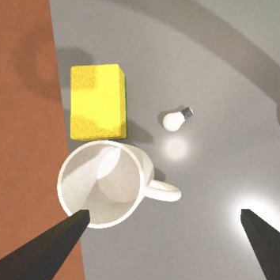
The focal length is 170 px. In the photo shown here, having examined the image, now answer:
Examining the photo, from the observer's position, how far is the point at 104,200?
22.7cm

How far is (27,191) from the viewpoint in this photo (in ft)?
3.405

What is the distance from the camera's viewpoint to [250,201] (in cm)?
20.2

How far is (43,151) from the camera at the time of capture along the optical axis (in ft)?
3.421

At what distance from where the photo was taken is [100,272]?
0.236m

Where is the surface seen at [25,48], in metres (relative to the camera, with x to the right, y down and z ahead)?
(-0.599, -0.510, 1.125)

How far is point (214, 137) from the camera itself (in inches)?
8.63

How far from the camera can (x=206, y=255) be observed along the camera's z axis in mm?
209

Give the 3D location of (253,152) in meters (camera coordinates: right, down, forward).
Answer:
(0.156, 0.017, 0.206)

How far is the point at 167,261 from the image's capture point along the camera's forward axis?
8.62 inches

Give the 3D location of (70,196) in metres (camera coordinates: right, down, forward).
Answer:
(-0.060, 0.053, 0.183)

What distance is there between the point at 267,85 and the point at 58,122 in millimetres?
1018

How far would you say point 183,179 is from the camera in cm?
22.4
